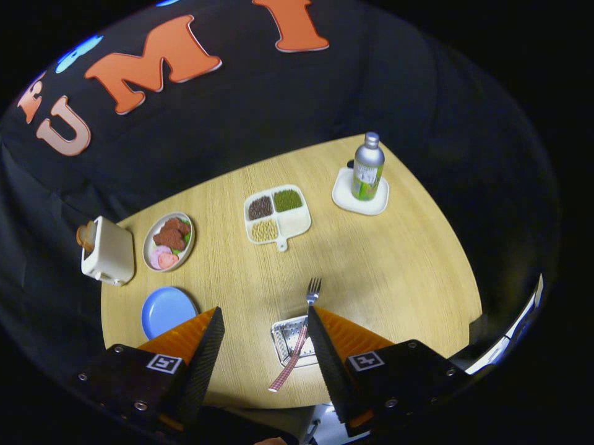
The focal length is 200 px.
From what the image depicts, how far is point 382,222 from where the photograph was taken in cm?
44.0

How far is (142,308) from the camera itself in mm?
361

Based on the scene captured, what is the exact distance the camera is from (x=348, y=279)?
1.256ft

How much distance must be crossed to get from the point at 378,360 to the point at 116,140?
0.813m

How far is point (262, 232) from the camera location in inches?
18.35

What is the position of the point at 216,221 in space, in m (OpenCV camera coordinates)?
(-0.218, -0.004, 0.520)

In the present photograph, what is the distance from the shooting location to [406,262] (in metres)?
0.382

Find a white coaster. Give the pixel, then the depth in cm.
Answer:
(356, 206), 47.0 cm

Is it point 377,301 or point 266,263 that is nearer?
point 377,301

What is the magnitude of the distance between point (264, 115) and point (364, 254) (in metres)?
0.517

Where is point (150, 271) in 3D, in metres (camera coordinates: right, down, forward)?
(-0.414, 0.159, 0.456)

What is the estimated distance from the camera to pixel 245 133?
57.4 centimetres

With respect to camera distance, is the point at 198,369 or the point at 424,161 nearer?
the point at 198,369

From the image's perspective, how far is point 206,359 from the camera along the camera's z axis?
77 mm

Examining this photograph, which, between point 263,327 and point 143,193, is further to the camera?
point 143,193

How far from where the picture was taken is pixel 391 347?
0.241 feet

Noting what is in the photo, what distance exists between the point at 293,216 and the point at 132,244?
0.560m

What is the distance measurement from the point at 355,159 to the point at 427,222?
0.251 m

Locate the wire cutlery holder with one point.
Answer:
(289, 341)
